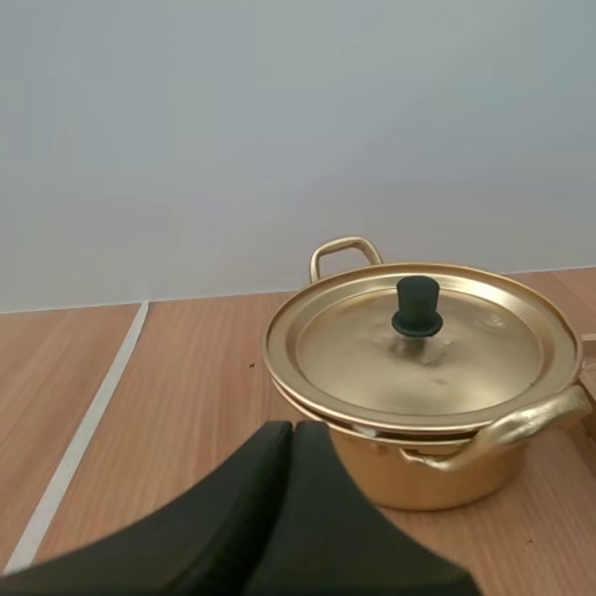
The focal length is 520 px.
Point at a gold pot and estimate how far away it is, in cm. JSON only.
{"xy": [432, 367], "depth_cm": 25.9}
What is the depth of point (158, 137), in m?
0.42
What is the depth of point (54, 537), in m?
0.27
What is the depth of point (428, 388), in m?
0.25
